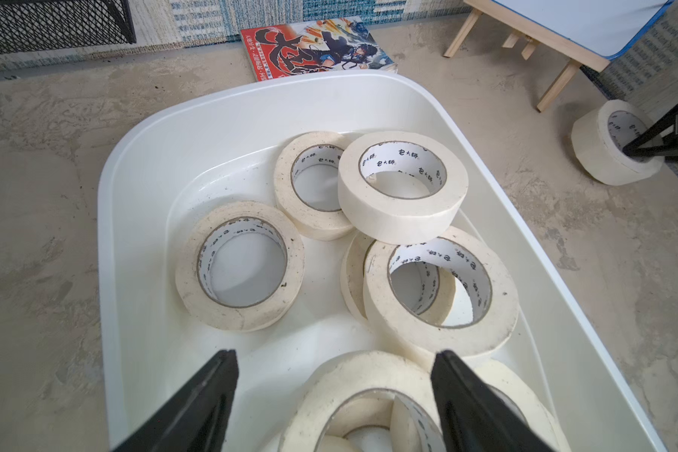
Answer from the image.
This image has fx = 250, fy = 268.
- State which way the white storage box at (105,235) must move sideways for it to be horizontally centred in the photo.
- Right
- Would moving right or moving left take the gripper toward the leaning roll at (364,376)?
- Right
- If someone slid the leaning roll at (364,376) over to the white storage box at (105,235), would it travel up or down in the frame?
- Up
